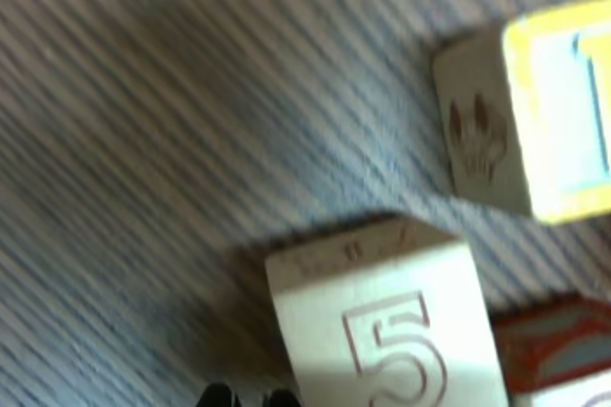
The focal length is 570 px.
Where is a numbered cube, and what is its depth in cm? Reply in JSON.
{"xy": [577, 89], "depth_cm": 8.0}
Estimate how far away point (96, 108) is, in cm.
10.7
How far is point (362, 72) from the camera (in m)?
0.108
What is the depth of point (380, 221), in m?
0.112
